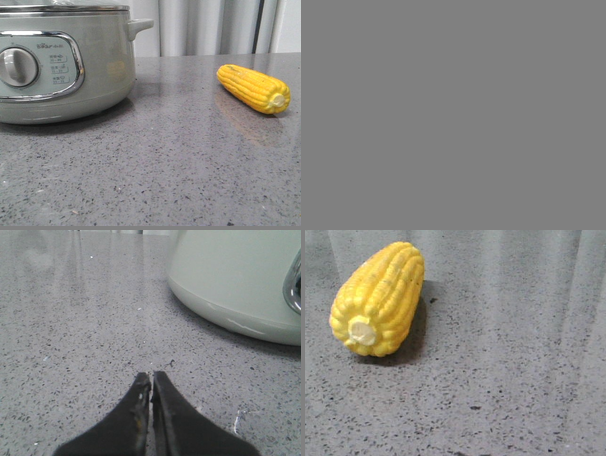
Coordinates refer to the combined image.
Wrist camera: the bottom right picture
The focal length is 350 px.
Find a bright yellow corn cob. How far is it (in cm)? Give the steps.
Location: (379, 298)
Edges: (343, 285), (416, 309)
Size in the image = sqrt((416 - 343)^2 + (309 - 285)^2) = 77 px
True size: about 5.2 cm
Depth = focal length * true size / size in the image = 350 * 5.2 / 77 = 23.6 cm
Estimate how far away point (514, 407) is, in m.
0.21
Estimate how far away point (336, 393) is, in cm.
21.4
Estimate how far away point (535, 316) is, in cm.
30.9
